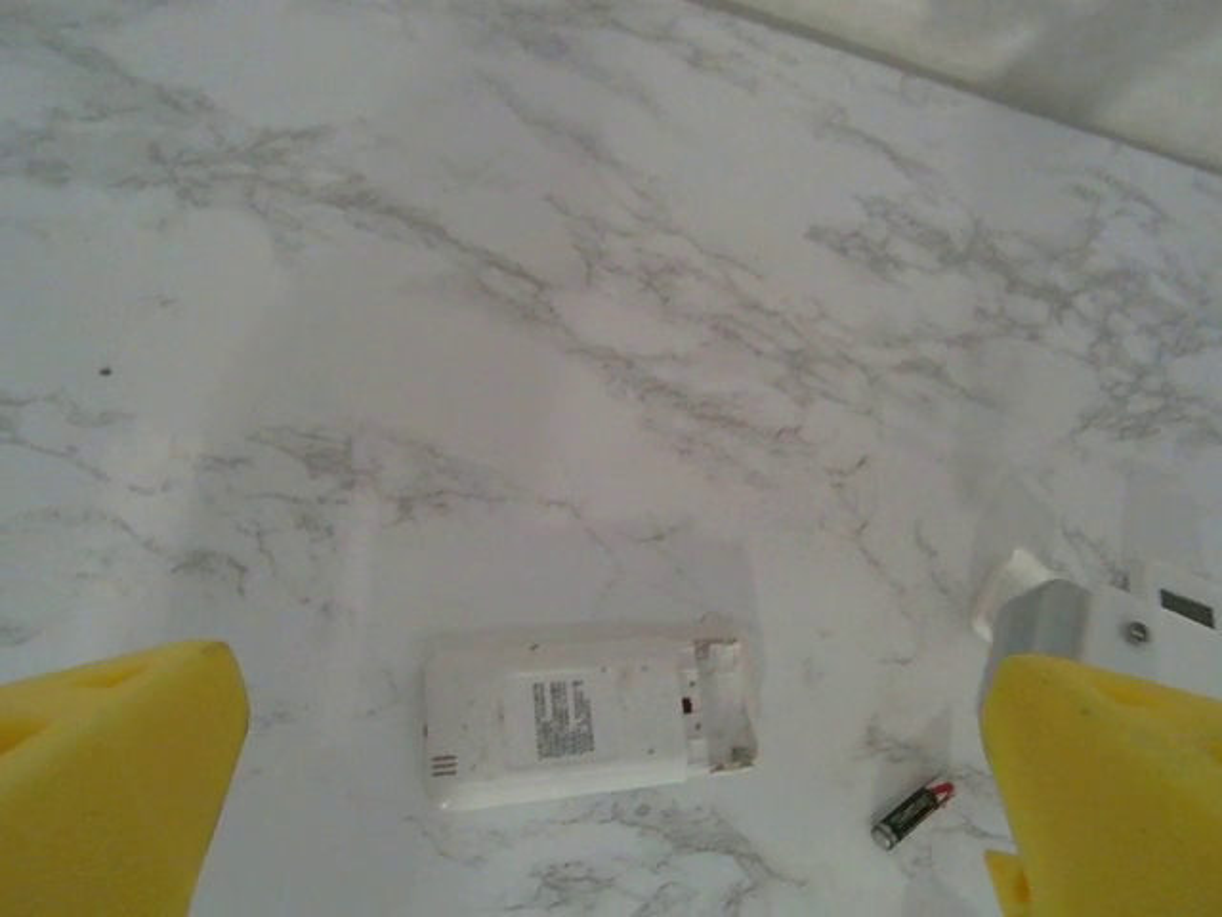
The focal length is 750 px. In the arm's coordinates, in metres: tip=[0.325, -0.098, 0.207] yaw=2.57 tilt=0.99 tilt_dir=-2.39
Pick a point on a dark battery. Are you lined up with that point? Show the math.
Dark battery: pixel (930, 797)
Going straight down, the gripper lands at: (432, 753)
Offset right in the image ≈ 0.207 m
Offset up in the image ≈ -0.012 m
Image right, in the arm's axes = (cos(yaw), sin(yaw)) = (cos(2.57), sin(2.57)) = (-0.841, 0.541)
Image up, in the arm's axes = (-sin(yaw), cos(yaw)) = (-0.541, -0.841)
Move = offset right × image right + offset up × image up = 0.207 × (-0.841, 0.541) + (-0.012) × (-0.541, -0.841) = (-0.168, 0.122) m
Goal = tip + move = (0.325, -0.098) + (-0.168, 0.122) = (0.157, 0.024) m
Length of the move = √((-0.168)² + 0.122²) = 0.208 m
Lined up (within 0.02 m)? 0.208 ≥ 0.02, so no
